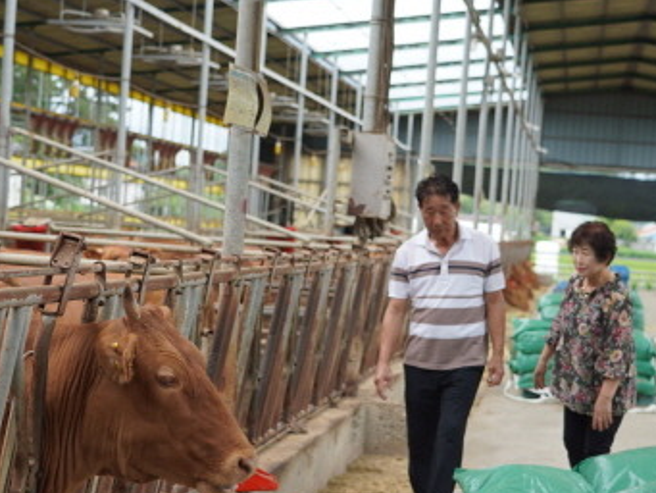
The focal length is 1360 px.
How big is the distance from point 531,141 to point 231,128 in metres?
34.4

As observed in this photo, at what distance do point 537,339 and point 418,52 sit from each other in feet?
72.6

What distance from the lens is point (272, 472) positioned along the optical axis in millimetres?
6435

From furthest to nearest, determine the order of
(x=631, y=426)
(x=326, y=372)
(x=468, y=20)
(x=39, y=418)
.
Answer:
(x=468, y=20), (x=631, y=426), (x=326, y=372), (x=39, y=418)

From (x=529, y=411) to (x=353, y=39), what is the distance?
20.4 metres

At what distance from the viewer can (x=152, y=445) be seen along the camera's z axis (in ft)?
12.8

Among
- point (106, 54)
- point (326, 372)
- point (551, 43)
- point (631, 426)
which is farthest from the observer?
point (551, 43)

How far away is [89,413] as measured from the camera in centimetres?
393

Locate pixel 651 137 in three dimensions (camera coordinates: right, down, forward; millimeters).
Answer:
(11675, -3920, 49760)

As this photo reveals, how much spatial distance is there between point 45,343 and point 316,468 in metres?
3.94

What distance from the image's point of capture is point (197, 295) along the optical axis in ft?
17.6

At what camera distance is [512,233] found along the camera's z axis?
39.2m

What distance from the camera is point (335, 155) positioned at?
20263mm

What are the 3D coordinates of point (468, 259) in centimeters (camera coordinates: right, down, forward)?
(66, 6, 642)

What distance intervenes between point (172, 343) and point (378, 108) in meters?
7.07

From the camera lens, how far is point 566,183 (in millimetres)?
50979

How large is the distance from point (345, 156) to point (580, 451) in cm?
3869

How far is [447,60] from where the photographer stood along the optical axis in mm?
35254

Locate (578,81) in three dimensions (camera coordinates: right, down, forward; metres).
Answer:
(8.45, -5.55, 46.53)

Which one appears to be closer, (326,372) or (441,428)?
(441,428)

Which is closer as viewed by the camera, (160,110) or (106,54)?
(106,54)

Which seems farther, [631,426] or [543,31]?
[543,31]

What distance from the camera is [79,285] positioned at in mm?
3999
